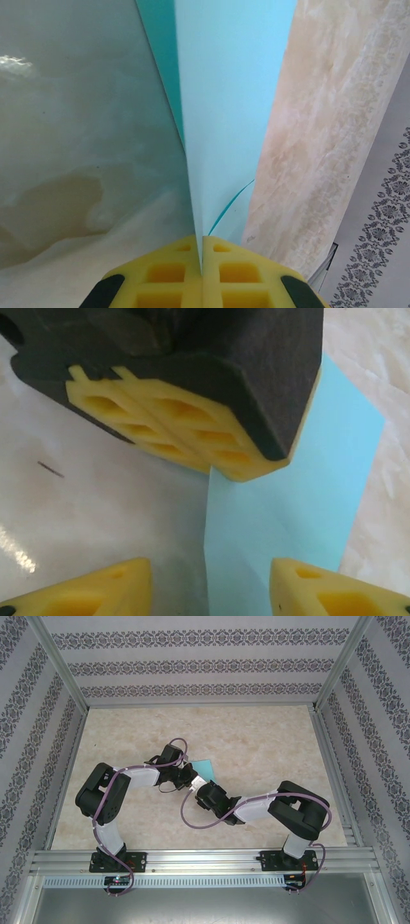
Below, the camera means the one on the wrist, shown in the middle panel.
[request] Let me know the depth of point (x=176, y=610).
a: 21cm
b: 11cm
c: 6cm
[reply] b
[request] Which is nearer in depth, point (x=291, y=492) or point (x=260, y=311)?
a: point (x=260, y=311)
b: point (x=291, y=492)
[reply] a
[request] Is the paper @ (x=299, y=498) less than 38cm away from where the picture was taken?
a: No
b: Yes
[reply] b
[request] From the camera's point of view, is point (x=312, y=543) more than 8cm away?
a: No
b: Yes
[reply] b
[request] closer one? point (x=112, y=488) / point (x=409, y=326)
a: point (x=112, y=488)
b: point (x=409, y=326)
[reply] a
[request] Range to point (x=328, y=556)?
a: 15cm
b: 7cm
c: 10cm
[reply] a
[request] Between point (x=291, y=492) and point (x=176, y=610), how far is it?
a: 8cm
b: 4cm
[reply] a
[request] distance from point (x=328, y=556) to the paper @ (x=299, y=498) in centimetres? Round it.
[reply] 3cm
